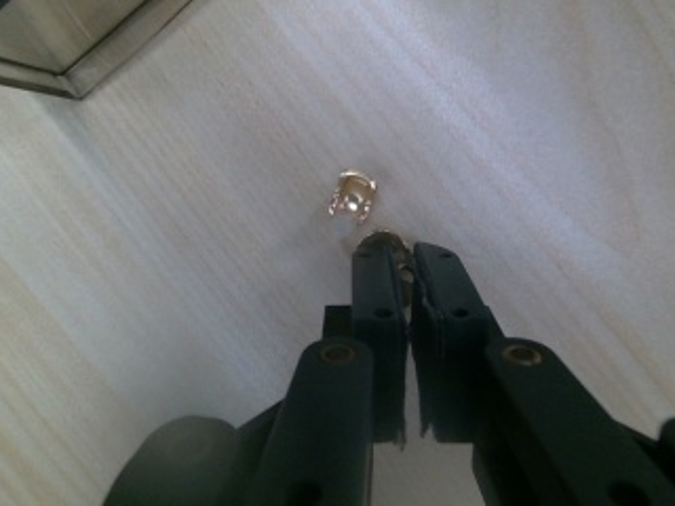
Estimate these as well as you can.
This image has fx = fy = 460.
Compute the depth of the pale wooden counter located at column 589, row 135 in camera coordinates. I need it in metres. A rough figure will do.

0.10 m.

how far is it the point at column 264, row 376 to the pale wooden counter located at column 589, row 135
I need it in metres. A rough figure will do.

0.10 m.

Give me the depth of the point at column 182, row 294. I need it in metres. A rough figure will do.

0.12 m.

